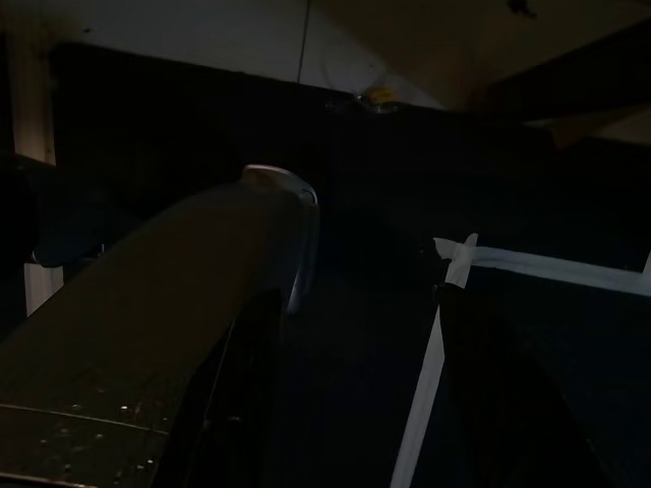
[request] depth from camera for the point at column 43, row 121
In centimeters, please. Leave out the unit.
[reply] 60.1
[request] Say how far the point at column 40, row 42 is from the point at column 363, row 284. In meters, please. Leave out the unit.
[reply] 0.579
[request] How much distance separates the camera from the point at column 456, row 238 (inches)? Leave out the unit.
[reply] 24.8
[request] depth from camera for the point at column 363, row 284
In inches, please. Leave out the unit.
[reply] 25.7
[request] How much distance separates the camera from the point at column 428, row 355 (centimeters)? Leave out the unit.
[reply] 67.4
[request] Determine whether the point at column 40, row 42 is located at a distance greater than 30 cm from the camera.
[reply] yep
